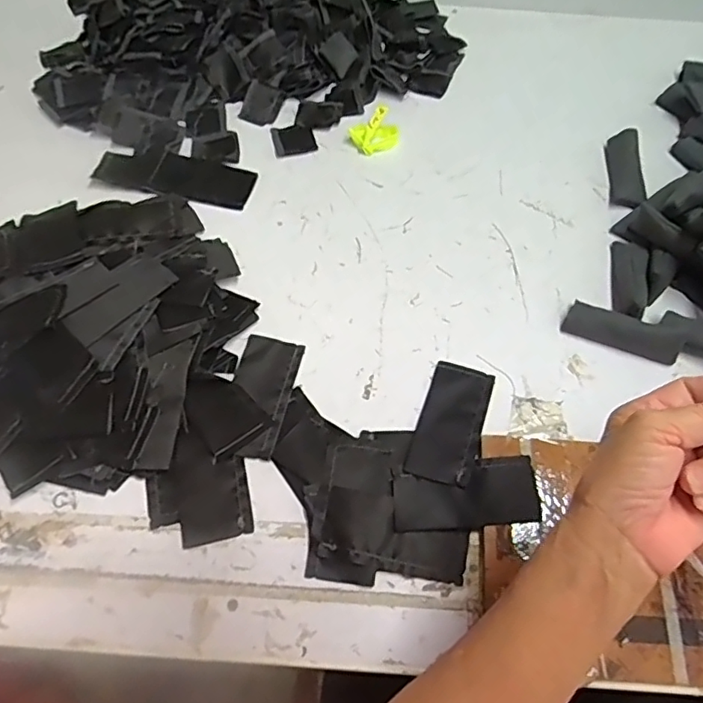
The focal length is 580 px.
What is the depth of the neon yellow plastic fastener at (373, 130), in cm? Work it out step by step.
Edges: (349, 140), (388, 108)
Actual size ≈ 5.9 cm
Size in pixels = √((388 - 349)² + (140 - 108)²) = 50 px
Distance from the camera = focal length · actual size / size in pixels = 580 · 5.9 / 50 = 68.4 cm
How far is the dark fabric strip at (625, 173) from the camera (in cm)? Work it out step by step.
Edges: (620, 131), (631, 208)
Actual size ≈ 8.9 cm
Size in pixels = √((631 - 620)² + (208 - 131)²) = 78 px
Distance from the camera = focal length · actual size / size in pixels = 580 · 8.9 / 78 = 66.2 cm
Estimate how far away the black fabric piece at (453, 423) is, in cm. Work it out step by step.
Edges: (468, 368), (435, 482)
Actual size ≈ 10.4 cm
Size in pixels = √((468 - 435)² + (482 - 368)²) = 119 px
Distance from the camera = focal length · actual size / size in pixels = 580 · 10.4 / 119 = 50.7 cm
